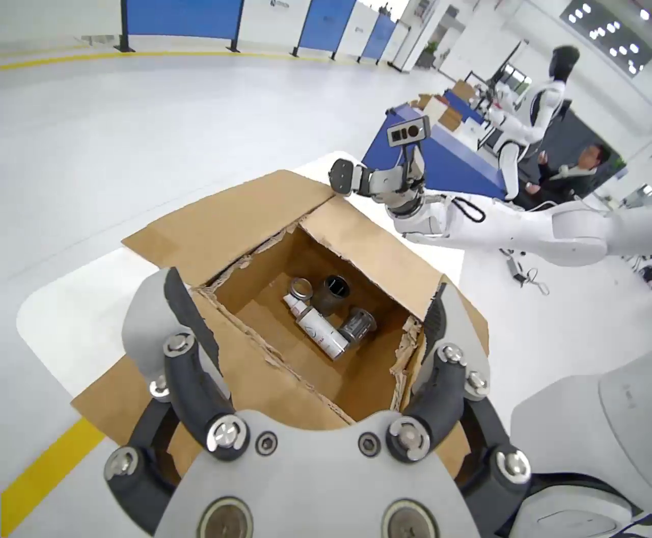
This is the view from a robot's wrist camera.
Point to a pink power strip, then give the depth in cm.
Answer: I don't see a pink power strip.
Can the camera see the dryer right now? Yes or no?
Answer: no
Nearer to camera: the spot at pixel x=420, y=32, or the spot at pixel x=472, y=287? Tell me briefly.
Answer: The spot at pixel x=472, y=287, it seems.
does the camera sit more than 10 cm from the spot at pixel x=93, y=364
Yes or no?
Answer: yes
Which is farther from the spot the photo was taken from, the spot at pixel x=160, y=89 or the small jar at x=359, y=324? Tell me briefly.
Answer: The spot at pixel x=160, y=89 is deeper.
